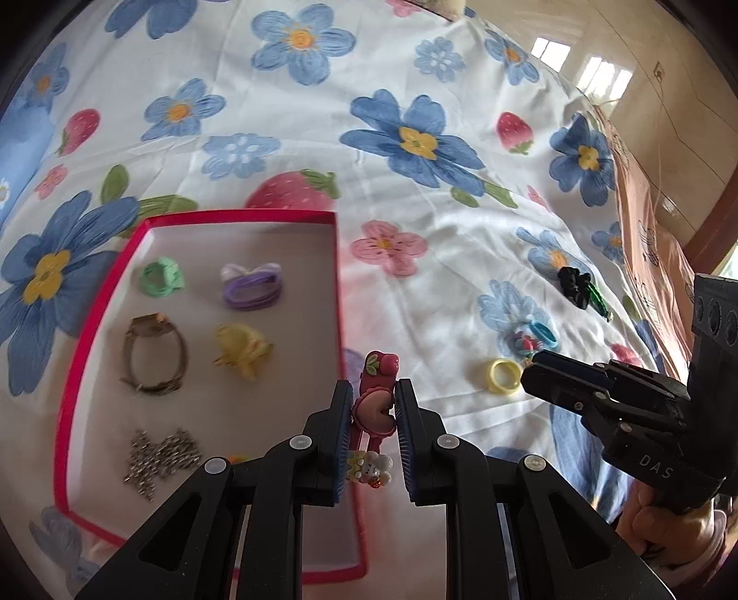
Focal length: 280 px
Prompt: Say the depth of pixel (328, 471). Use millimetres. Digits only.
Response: 72

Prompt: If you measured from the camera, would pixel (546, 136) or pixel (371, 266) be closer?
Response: pixel (371, 266)

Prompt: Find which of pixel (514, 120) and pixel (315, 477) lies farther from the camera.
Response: pixel (514, 120)

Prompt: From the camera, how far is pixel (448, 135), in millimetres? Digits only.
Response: 491

